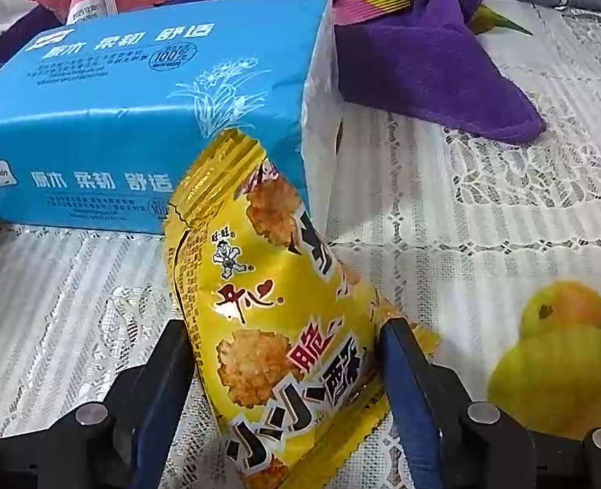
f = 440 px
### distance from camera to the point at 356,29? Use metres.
Approximately 0.173m.

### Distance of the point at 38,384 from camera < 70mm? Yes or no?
no

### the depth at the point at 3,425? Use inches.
4.5in, roughly.

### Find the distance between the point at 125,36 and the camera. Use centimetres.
14.5cm.

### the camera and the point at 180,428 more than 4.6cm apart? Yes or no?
yes

